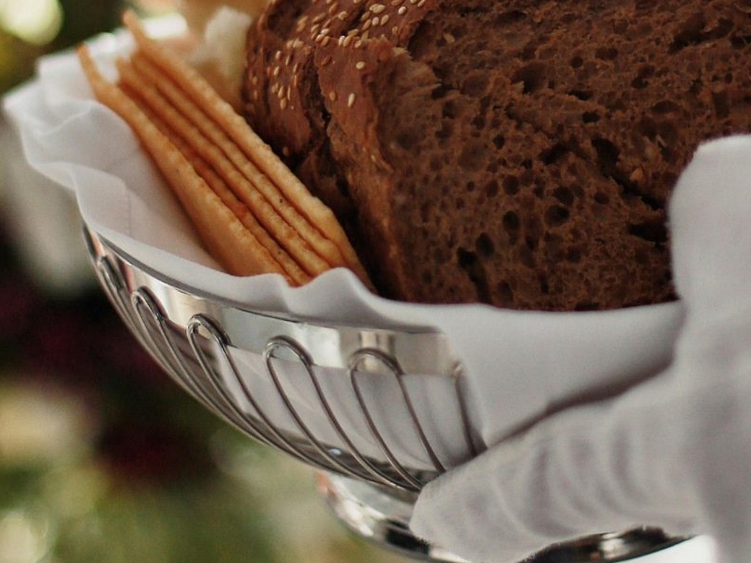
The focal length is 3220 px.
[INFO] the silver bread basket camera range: 598 millimeters
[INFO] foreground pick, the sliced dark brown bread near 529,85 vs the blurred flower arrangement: the sliced dark brown bread
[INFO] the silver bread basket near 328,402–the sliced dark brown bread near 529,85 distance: 76 millimeters
